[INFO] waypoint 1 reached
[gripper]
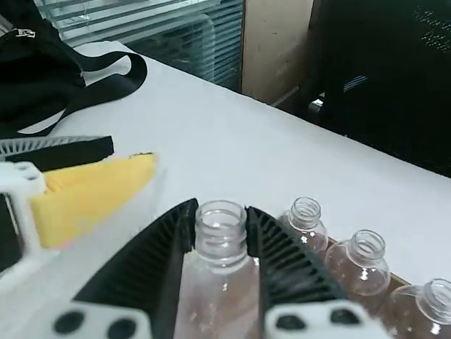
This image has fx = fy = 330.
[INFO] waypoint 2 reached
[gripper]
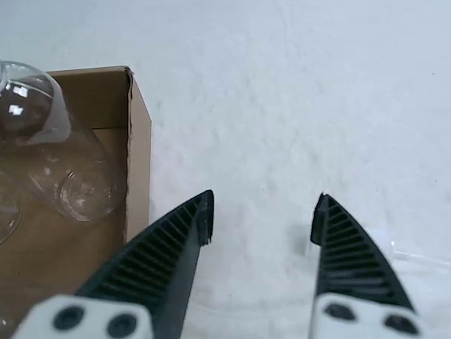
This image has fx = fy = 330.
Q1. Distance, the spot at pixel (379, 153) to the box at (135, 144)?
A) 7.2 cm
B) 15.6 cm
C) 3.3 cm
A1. B

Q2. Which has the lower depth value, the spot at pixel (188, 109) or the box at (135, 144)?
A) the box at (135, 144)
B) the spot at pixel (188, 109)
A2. A

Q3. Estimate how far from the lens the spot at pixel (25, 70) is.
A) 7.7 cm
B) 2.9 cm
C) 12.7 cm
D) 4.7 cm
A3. C

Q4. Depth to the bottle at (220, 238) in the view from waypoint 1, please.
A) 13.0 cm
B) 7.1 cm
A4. A

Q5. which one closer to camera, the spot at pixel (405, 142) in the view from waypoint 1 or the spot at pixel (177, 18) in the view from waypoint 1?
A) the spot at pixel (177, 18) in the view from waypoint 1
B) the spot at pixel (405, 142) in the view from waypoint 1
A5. B

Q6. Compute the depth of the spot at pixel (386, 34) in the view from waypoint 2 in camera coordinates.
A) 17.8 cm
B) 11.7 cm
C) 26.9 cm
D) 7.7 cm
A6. C

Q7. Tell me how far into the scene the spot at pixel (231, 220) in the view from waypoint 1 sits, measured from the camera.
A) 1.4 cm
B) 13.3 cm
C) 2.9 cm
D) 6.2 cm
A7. B

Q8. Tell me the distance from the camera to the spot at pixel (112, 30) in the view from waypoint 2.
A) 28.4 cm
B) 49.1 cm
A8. A

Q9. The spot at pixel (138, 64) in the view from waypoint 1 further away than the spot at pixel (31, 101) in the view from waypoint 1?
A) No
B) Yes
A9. B

